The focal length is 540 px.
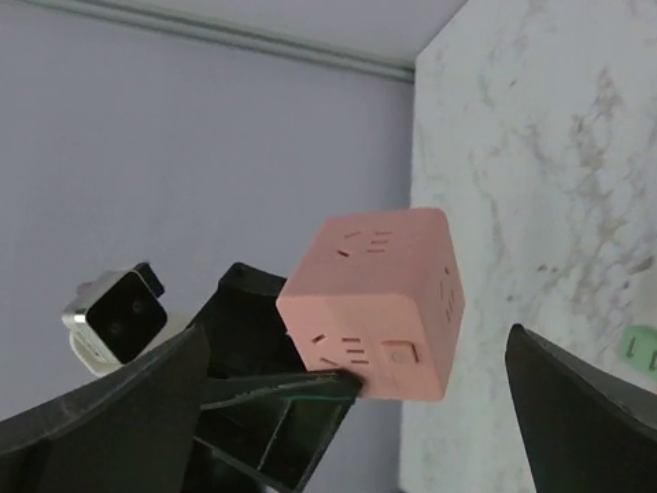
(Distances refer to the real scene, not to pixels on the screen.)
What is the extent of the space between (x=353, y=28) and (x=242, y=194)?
12.45 inches

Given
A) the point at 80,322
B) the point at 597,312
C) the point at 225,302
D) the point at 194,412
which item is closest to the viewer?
the point at 194,412

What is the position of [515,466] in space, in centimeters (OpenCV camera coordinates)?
(19.4, 22.9, 53.7)

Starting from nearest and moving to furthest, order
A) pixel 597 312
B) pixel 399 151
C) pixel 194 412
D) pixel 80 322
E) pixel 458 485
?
1. pixel 194 412
2. pixel 80 322
3. pixel 597 312
4. pixel 458 485
5. pixel 399 151

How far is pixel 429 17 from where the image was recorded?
31.76 inches

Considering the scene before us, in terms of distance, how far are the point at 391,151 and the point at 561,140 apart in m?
0.445

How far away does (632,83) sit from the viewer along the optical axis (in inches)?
17.15

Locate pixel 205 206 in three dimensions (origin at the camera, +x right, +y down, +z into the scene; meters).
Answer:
(-0.191, -0.061, 0.852)

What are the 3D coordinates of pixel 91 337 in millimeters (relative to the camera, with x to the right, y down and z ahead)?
(-127, 49, 294)

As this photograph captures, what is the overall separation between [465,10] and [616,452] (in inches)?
30.73

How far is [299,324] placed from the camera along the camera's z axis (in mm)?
216

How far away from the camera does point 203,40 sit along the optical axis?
0.879 m

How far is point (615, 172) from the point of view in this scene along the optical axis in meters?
0.445

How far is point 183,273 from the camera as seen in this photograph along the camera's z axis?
2.731 ft

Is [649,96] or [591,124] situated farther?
[591,124]

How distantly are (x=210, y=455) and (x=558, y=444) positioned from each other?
0.300m

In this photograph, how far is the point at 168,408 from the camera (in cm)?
11.9

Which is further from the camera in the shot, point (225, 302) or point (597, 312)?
point (597, 312)

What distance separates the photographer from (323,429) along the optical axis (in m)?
0.239

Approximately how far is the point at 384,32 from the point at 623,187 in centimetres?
54.0

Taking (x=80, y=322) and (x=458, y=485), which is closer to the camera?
(x=80, y=322)

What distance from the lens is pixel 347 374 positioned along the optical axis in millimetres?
224

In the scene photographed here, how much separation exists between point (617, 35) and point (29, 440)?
0.528 metres
